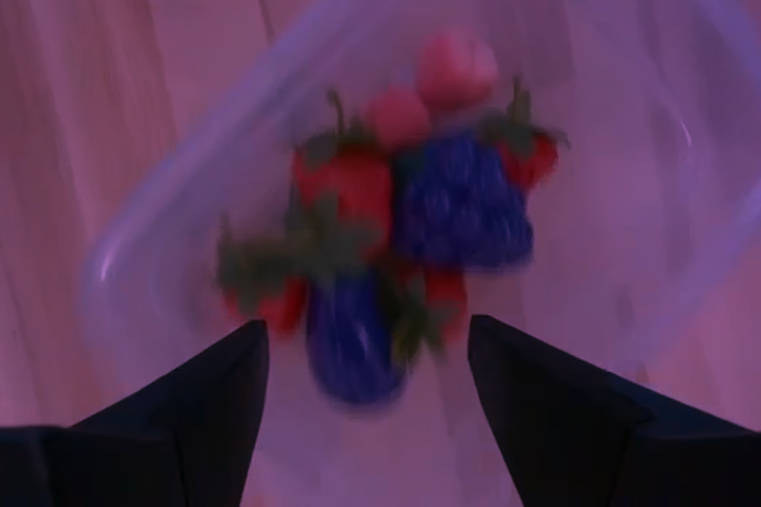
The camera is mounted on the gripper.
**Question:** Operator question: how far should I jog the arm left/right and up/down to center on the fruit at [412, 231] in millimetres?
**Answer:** Right 19 mm, up 12 mm.

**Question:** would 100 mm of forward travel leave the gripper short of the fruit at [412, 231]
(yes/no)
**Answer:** No.

